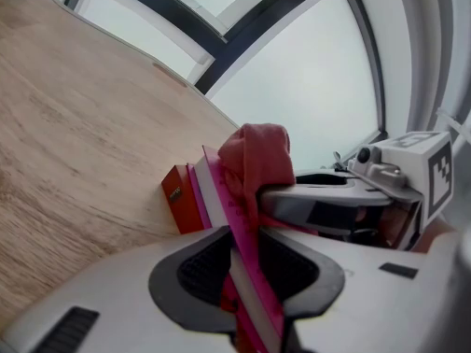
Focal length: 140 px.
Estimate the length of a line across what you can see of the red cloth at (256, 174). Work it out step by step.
Actual size ≈ 5.8 cm
Edges: (226, 182), (292, 165)
Size in the image = √((292 - 226)² + (182 - 165)²) = 68 px
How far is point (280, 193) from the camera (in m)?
0.100
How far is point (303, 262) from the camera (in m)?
0.058
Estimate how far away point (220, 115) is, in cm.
43.3
